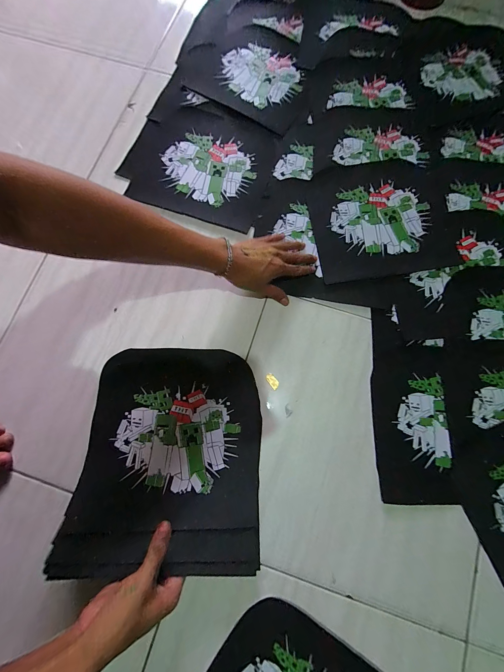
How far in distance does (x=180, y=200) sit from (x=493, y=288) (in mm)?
575

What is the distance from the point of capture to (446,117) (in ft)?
1.729

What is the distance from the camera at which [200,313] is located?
44.8 centimetres

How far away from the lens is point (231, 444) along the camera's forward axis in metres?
0.397

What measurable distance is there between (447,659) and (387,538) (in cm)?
14.4

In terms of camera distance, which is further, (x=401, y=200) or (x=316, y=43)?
(x=316, y=43)

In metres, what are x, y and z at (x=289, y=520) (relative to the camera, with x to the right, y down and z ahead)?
(0.055, 0.269, 0.385)

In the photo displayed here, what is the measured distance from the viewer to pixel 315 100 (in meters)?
0.540

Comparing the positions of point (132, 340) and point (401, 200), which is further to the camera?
point (401, 200)

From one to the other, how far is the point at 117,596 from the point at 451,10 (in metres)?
1.186

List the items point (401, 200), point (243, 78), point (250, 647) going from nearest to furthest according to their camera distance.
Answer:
point (250, 647), point (401, 200), point (243, 78)

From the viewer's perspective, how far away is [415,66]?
0.548 metres

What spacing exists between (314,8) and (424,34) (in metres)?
0.250

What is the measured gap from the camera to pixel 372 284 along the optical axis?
456 mm

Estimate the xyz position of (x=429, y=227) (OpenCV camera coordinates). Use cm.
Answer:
(32.2, -19.7, 47.9)

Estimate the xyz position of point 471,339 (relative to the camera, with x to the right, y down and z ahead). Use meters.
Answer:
(0.362, 0.005, 0.434)

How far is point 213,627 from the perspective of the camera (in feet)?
1.172

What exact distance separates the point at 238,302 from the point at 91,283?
257mm

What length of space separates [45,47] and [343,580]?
1.193 meters

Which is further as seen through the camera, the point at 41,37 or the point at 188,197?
the point at 41,37

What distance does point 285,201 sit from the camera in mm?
493

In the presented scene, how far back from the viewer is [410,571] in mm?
372

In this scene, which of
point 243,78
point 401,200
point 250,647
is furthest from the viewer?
point 243,78
